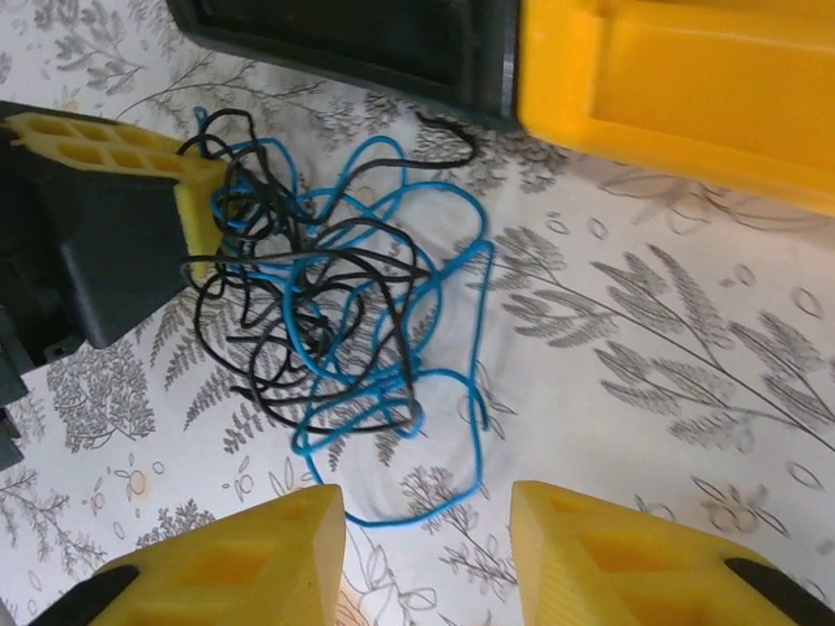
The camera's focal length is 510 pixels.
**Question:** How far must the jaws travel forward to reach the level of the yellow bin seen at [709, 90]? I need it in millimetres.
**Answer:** 22 mm

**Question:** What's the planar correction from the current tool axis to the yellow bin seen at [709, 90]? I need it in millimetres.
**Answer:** Right by 47 mm, then up by 70 mm

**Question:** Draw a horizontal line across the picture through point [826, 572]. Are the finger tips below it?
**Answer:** No

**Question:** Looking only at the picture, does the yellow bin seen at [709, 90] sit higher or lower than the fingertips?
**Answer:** Higher

